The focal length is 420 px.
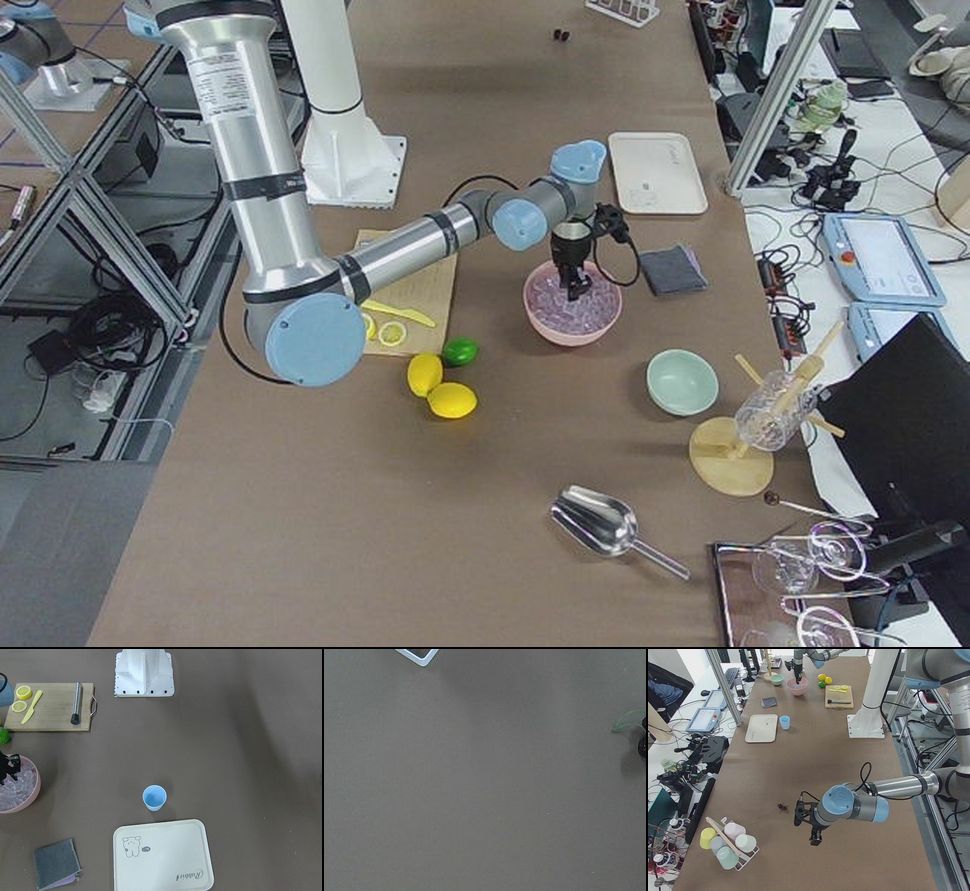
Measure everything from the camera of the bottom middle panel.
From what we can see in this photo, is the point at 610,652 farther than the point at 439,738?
Yes

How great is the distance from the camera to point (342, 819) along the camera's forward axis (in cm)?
40.1

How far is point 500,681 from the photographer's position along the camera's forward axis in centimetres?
44.7

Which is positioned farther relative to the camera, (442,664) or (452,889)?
(442,664)

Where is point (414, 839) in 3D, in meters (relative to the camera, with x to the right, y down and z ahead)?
(-0.067, 0.067, 0.400)

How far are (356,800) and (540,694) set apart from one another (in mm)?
218

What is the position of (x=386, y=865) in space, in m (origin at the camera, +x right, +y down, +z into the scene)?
(-0.093, 0.090, 0.393)

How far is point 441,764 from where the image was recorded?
1.380ft

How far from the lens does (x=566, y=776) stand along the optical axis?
425 millimetres

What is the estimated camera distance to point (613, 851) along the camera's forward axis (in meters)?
0.408

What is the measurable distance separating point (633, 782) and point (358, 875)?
0.283 m

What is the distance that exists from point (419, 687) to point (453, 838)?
16.1cm

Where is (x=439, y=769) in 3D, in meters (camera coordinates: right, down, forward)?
(-0.046, -0.001, 0.419)

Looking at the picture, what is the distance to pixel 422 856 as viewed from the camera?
397mm

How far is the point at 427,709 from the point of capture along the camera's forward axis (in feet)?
1.427

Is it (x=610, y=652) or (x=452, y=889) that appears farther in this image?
(x=610, y=652)

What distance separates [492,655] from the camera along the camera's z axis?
1.490ft

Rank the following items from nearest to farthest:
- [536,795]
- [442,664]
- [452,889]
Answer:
[452,889]
[536,795]
[442,664]

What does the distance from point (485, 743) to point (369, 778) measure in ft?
0.400

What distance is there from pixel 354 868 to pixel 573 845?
0.210 meters

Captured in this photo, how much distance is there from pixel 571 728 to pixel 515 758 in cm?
6.7

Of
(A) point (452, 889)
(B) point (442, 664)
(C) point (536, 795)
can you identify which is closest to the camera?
(A) point (452, 889)

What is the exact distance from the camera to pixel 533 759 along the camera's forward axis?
0.427 meters
